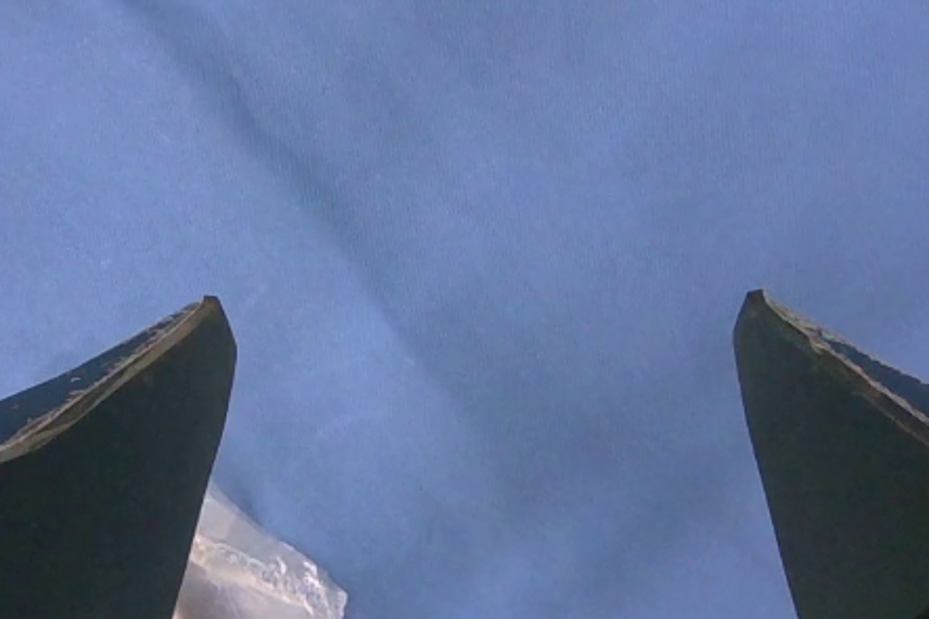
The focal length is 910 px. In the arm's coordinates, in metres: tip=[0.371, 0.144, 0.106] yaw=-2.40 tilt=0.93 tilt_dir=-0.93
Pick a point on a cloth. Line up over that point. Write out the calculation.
Cloth: pixel (472, 36)
Spot straight below the gripper: (438, 294)
Error right in the image: about 0.009 m
Error up in the image: about 0.069 m
Image right, in the arm's axes = (cos(yaw), sin(yaw)) = (cos(-2.40), sin(-2.40)) = (-0.737, -0.675)
Image up, in the arm's axes = (-sin(yaw), cos(yaw)) = (0.675, -0.737)
Move = error right * image right + error up * image up = 0.009 * (-0.737, -0.675) + 0.069 * (0.675, -0.737) = (0.040, -0.057) m
Goal = tip + move = (0.371, 0.144) + (0.040, -0.057) = (0.411, 0.087) m
Distance to move = sqrt(0.040^2 + (-0.057)^2) = 0.070 m
Lined up before moving (within 0.02 m)? 0.070 >= 0.02, so no
